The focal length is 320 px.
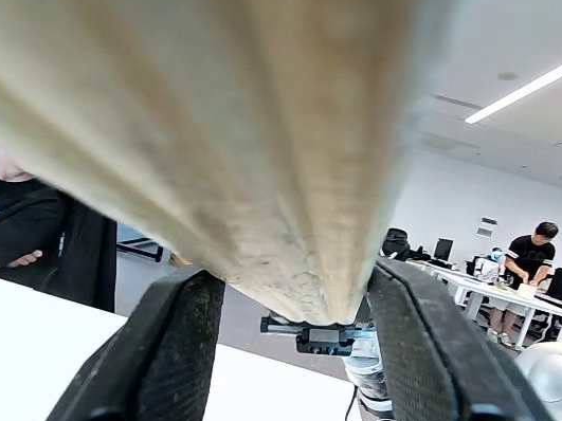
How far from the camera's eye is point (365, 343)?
300mm

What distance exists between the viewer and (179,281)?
0.074 m

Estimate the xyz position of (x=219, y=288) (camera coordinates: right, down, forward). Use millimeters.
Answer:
(-17, 22, 89)

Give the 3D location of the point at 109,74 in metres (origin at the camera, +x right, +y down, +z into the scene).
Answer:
(-0.018, -0.014, 0.036)

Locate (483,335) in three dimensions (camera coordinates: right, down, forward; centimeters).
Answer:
(3.8, 2.3, 5.7)

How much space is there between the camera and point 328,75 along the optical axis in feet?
0.127

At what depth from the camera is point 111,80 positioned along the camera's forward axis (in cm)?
3.7

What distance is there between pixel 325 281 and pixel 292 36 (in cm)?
5.9

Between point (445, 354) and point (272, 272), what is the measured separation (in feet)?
0.135

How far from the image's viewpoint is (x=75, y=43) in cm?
3.7

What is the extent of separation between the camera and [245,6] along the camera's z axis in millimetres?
38

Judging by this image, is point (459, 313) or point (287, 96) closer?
point (287, 96)

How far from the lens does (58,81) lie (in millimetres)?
37

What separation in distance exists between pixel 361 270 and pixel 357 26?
53 millimetres

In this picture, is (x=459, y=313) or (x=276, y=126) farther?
(x=459, y=313)

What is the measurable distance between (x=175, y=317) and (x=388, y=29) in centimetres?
6.1

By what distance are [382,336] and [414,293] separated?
0.070ft

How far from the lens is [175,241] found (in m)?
0.064

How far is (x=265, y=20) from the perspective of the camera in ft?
0.125

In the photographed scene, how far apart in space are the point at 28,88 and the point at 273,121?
0.027m
